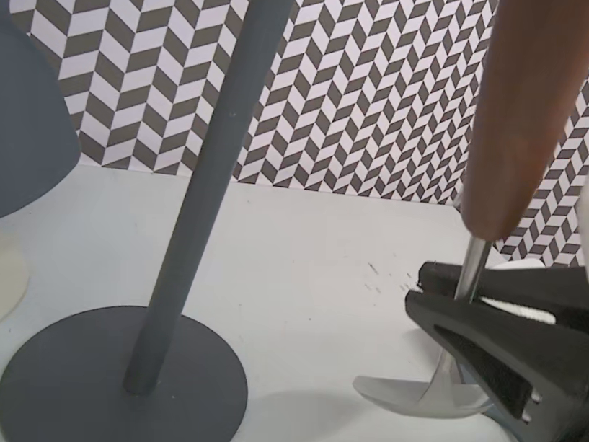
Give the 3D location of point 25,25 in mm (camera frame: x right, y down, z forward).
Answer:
(-228, -165, 501)

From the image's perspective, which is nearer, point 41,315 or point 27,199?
point 27,199

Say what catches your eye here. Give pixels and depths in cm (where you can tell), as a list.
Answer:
- metal blade (409, 397)
- shaft (470, 269): 18.1 cm

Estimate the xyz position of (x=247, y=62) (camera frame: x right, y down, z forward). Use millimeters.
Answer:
(-20, -73, 247)

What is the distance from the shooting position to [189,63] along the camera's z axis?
22.36 inches

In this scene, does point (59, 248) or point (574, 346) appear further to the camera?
point (59, 248)

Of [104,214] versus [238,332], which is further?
[104,214]

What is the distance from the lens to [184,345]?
0.416m

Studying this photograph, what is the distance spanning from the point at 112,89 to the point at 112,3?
8.3 centimetres

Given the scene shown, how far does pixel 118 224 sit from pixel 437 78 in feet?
1.554

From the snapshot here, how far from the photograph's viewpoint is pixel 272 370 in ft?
1.396

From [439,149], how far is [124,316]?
0.557 metres

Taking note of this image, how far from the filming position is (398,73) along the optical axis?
678mm

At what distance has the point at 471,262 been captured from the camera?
0.179 m

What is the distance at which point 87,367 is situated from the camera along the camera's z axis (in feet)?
1.235

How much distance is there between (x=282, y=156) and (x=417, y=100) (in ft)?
0.731

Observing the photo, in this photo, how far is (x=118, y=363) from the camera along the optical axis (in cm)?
38.6

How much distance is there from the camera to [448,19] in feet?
2.154
